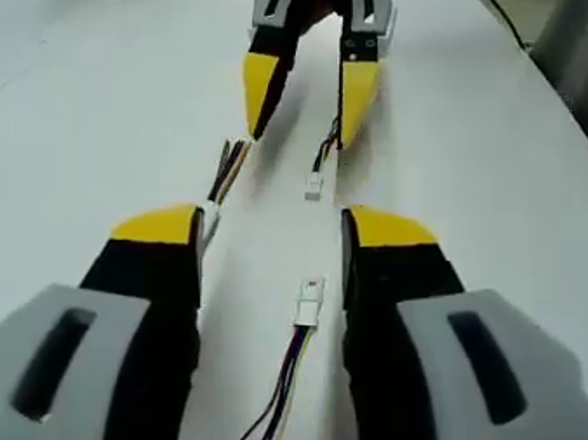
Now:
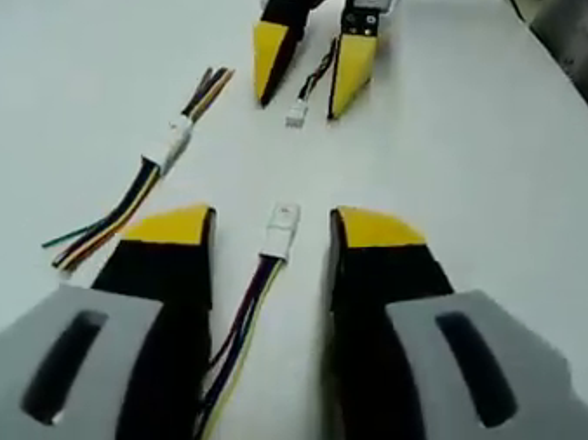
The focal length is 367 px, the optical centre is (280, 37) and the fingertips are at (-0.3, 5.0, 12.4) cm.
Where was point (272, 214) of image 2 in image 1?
[300, 289]
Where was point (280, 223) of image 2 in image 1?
[309, 296]
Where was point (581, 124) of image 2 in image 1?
[578, 150]
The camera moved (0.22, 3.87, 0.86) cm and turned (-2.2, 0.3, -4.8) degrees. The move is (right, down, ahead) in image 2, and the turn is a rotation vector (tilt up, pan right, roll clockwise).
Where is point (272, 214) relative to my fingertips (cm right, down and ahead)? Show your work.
Match in image 1: (300, 289)
Lens distortion: too large to triangulate
Estimated depth: about 13.8 cm
Right of the camera: about -0.4 cm
Down from the camera: about 7.2 cm
Offset = (right, down, depth) - fingertips = (-0.4, 7.2, 13.8) - (-0.3, 5.0, 12.4) = (-0.1, 2.2, 1.4) cm
Between the fingers? no
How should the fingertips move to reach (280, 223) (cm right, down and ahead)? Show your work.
Match in image 1: (309, 296)
Lens distortion: too large to triangulate
Estimated depth: about 13.1 cm
Right of the camera: about 0.0 cm
Down from the camera: about 7.3 cm
Offset = (right, down, depth) - fingertips = (0.0, 7.3, 13.1) - (-0.3, 5.0, 12.4) = (0.3, 2.3, 0.7) cm
Between the fingers? no
